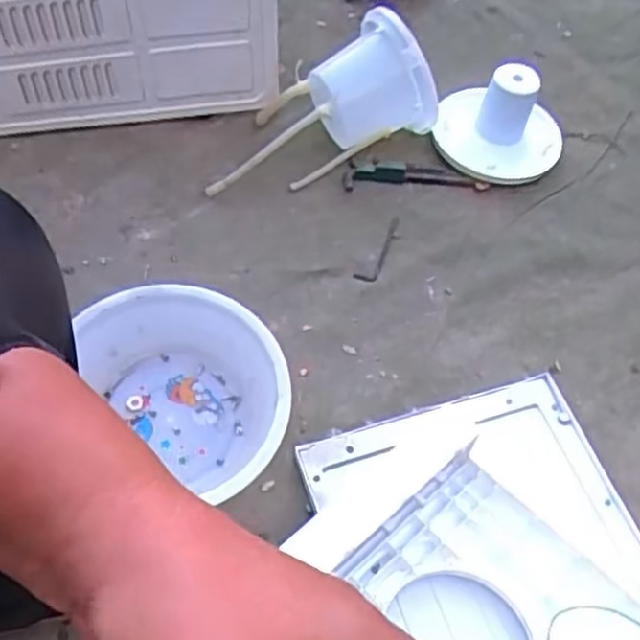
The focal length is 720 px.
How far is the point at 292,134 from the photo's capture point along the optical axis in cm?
96.0

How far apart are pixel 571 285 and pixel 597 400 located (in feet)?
0.500

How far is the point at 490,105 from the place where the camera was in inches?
37.93

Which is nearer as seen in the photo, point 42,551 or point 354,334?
point 42,551

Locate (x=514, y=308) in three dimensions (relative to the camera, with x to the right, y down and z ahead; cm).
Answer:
(23.0, -1.3, 86.6)

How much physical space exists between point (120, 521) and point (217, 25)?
843 mm

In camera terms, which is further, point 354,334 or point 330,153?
point 330,153

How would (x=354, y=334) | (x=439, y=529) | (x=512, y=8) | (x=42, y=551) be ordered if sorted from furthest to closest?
1. (x=512, y=8)
2. (x=354, y=334)
3. (x=439, y=529)
4. (x=42, y=551)

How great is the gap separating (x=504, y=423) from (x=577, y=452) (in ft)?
0.256

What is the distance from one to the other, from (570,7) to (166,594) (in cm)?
114.0

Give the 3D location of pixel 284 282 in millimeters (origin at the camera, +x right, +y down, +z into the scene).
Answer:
(-44, -46, 883)

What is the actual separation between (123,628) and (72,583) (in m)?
0.026

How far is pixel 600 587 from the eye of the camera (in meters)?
0.662

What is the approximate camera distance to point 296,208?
0.932m

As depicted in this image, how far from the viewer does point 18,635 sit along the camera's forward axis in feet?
2.149

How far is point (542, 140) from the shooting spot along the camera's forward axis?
0.971 meters

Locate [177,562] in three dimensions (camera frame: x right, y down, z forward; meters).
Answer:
(-0.040, 0.068, 0.197)

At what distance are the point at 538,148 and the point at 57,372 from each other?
0.852 meters

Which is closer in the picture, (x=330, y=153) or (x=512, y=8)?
(x=330, y=153)

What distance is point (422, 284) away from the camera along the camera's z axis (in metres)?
0.876

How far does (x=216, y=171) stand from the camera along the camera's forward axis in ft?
3.208

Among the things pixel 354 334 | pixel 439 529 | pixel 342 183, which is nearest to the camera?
pixel 439 529

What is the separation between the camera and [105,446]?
21.7 centimetres
